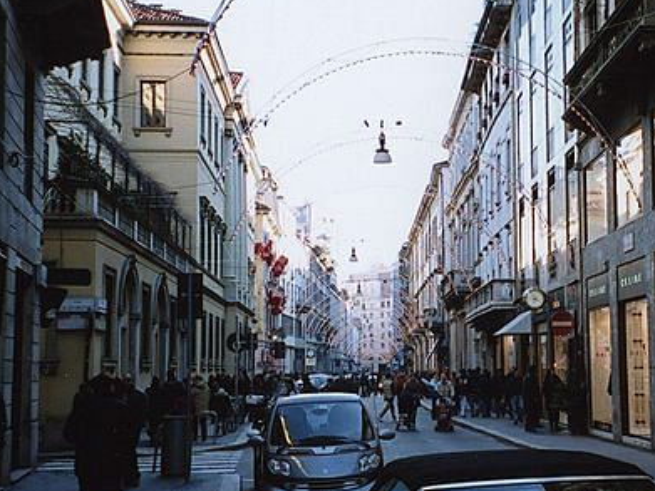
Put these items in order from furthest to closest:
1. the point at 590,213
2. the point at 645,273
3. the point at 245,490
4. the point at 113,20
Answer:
the point at 113,20 > the point at 590,213 > the point at 645,273 > the point at 245,490

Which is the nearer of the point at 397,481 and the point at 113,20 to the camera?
the point at 397,481

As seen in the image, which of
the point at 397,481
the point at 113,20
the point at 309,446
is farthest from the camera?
the point at 113,20

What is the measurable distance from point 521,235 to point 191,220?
46.3 ft

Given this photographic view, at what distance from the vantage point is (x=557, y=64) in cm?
3217

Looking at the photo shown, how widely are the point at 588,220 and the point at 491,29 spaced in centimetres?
1964

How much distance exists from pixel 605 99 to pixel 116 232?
12928 millimetres

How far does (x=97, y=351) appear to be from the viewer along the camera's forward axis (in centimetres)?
2513

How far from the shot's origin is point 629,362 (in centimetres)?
2368

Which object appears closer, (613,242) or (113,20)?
(613,242)

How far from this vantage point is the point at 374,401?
185ft

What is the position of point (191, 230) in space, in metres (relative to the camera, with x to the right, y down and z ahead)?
(-5.77, -0.62, 42.70)

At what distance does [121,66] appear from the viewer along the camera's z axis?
3959 centimetres

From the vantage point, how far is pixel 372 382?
250 ft

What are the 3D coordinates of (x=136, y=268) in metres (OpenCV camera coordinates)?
(-5.61, 0.72, 29.53)

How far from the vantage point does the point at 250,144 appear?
6499 cm

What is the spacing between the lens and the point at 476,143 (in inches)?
2143

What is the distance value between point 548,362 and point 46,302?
1713cm

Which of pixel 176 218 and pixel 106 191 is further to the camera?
pixel 176 218

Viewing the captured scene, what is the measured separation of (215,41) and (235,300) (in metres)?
18.7

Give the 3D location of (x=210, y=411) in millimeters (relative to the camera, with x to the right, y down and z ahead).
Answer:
(-3566, 5097, 30133)

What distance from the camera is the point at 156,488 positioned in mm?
16384

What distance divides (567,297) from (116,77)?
745 inches
